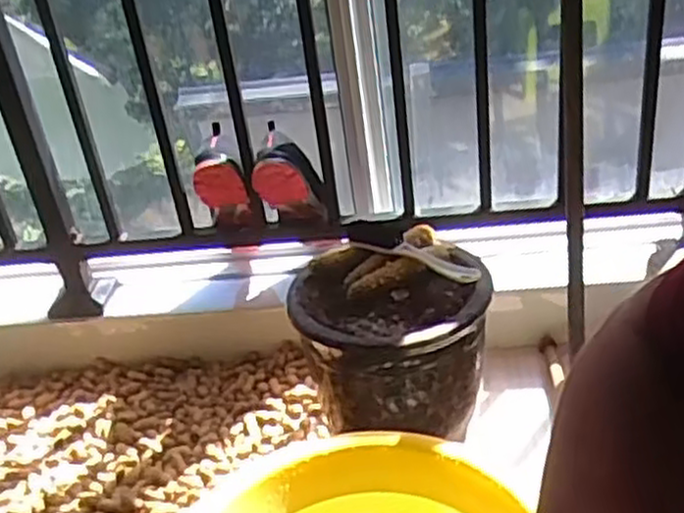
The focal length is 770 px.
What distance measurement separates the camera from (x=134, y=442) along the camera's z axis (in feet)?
4.06

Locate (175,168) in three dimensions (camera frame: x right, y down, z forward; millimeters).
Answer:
(-276, -147, 1298)

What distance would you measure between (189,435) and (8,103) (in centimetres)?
59.1

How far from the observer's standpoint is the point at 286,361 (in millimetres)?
1359

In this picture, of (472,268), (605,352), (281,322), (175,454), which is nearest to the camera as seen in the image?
(605,352)

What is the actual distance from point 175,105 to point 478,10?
2.482 ft

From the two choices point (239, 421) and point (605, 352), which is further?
point (239, 421)

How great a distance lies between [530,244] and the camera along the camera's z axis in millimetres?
1401

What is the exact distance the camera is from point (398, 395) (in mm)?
961

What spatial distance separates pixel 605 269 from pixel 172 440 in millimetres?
808

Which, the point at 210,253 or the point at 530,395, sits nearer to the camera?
the point at 530,395

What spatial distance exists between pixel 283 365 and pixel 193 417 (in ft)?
0.58

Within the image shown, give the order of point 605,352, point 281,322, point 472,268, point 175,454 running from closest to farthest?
point 605,352 → point 472,268 → point 175,454 → point 281,322

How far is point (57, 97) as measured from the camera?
1.24m

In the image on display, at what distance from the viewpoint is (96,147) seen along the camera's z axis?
4.311 feet

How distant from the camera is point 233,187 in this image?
4.097 ft

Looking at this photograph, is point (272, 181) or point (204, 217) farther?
point (204, 217)

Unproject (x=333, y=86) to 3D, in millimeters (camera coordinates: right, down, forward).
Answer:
(-18, -353, 1606)

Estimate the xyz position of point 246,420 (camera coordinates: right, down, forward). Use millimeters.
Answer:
(-150, 260, 1242)

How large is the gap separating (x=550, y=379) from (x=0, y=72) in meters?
1.00

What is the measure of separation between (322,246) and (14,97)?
1.825 feet

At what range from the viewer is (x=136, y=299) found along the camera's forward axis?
1496mm

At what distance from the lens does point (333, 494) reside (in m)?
0.76
